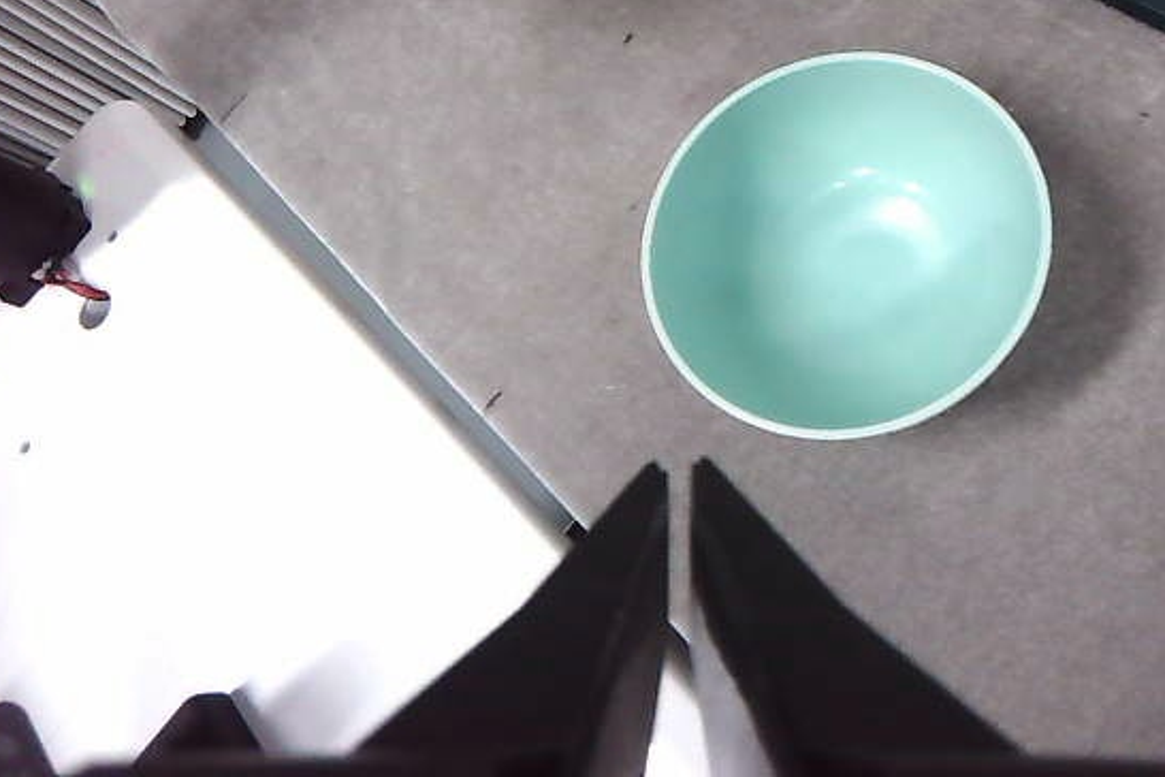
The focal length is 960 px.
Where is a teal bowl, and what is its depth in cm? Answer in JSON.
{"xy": [850, 227], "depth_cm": 33.4}
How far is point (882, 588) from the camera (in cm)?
29.7
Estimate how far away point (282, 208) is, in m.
0.445
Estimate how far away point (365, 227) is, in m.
0.418
